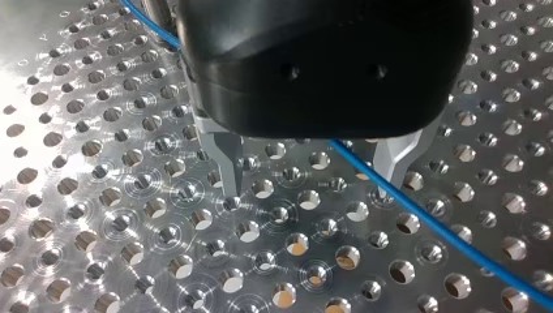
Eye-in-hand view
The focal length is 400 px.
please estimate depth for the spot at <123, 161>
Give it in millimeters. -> 177
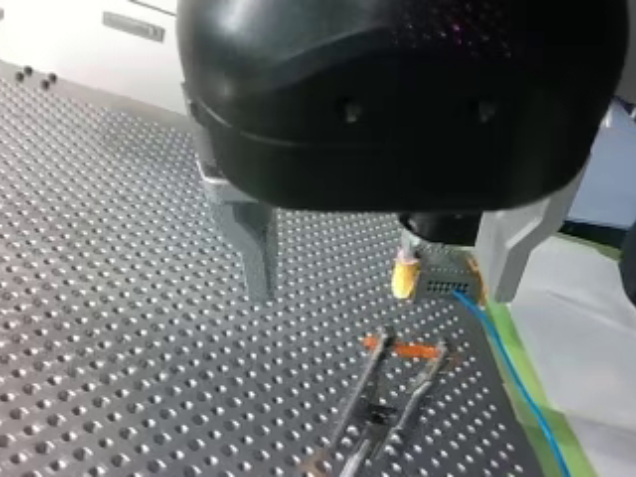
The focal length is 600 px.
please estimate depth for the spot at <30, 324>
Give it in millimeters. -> 405
